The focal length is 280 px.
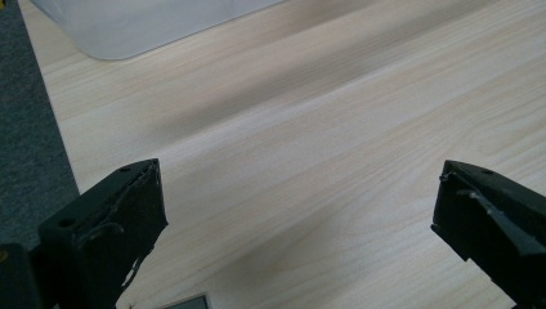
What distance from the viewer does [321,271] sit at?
141 millimetres

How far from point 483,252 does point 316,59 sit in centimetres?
13.5

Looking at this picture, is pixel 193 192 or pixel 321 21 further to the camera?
pixel 321 21

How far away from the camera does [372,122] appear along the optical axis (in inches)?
6.46

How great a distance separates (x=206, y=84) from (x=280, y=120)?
1.89 inches

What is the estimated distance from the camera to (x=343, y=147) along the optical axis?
15.9 centimetres

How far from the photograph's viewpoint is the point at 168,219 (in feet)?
0.464

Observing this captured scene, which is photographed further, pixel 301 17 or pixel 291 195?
pixel 301 17

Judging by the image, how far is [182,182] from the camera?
0.148m

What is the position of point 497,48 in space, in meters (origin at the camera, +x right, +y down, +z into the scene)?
(0.149, -0.071, 0.184)

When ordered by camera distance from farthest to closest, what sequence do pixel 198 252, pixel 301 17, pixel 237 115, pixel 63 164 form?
pixel 63 164 → pixel 301 17 → pixel 237 115 → pixel 198 252

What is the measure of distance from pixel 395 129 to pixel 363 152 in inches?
1.00

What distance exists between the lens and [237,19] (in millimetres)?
177

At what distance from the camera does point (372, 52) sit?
0.581 ft

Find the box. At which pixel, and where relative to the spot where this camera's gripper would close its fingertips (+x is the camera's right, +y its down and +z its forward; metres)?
(148, 25), offset (-0.086, -0.087, 0.057)

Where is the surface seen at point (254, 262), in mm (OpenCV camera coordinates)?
(-9, 54, 140)

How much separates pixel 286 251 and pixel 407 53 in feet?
0.473

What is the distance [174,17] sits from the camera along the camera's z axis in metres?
0.174
